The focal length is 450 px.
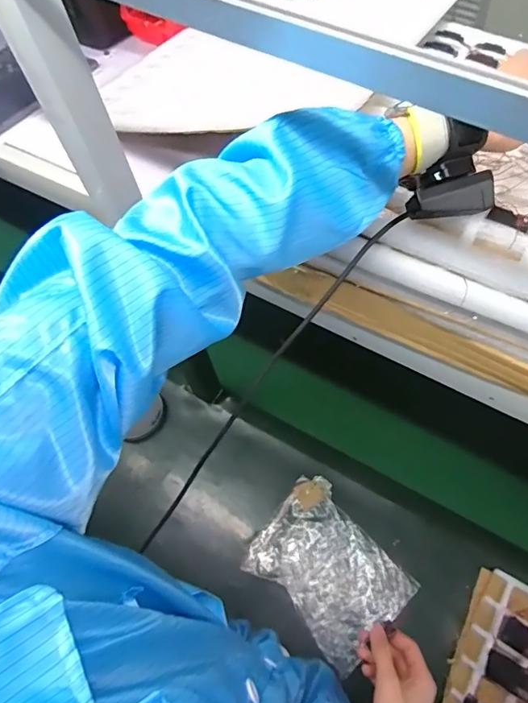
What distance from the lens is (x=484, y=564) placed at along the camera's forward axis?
2.383ft

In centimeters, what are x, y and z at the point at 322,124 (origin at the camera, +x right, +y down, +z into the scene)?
(4.5, -15.8, 31.9)

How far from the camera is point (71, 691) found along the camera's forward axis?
0.682 ft

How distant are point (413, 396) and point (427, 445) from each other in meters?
0.10

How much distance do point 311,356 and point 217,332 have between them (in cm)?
64.2

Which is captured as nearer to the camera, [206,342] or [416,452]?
[206,342]

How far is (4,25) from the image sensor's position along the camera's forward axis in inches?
15.75

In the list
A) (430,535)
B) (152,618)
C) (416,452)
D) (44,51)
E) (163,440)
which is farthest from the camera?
(163,440)

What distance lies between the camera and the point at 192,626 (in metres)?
0.35

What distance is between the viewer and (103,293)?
0.950 feet

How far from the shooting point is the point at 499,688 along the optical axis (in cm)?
61.6

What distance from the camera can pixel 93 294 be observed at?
0.28 metres

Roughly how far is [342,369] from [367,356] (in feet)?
0.20

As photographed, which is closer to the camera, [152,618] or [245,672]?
[152,618]

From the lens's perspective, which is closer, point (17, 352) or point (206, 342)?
point (17, 352)

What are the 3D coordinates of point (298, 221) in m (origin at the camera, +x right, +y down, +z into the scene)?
(0.029, -0.093, 0.327)

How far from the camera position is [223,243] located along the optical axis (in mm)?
332

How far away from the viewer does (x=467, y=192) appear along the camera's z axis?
13.98 inches

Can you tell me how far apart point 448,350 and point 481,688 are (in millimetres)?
568

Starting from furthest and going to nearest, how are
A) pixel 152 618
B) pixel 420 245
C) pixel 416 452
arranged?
1. pixel 416 452
2. pixel 420 245
3. pixel 152 618

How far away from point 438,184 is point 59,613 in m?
0.38

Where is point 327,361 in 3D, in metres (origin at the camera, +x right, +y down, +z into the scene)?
(0.151, 0.024, 0.975)

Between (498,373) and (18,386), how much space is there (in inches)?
15.44
